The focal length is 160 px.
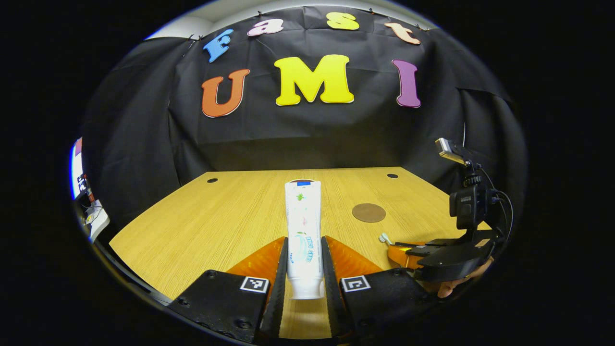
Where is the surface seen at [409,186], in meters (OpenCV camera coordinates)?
(0.397, 0.043, 0.491)

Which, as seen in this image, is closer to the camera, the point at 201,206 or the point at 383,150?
the point at 201,206

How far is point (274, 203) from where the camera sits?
42.6 cm

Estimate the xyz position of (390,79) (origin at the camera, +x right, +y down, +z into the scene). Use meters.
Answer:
(0.397, -0.518, 0.492)

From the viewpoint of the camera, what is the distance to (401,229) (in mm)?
285

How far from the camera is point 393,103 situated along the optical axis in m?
0.55

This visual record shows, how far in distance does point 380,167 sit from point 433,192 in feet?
1.05

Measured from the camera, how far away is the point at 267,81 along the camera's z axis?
1.822ft

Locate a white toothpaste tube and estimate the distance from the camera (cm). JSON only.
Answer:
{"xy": [303, 226], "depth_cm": 13.1}

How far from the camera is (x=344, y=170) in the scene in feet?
2.24

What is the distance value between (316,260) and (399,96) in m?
0.78

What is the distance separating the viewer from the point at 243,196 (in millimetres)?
466

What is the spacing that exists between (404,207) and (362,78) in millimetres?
620

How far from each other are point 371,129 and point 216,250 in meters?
0.74

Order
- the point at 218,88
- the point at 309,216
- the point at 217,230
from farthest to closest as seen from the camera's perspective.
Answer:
the point at 218,88 → the point at 217,230 → the point at 309,216

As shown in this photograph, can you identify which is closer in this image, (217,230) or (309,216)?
(309,216)

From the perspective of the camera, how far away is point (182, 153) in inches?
25.80

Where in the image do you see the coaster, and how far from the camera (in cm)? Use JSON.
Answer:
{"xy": [368, 212], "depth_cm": 36.5}

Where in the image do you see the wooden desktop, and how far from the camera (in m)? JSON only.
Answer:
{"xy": [216, 221], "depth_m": 0.330}

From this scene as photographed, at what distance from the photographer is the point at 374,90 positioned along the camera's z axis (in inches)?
21.08
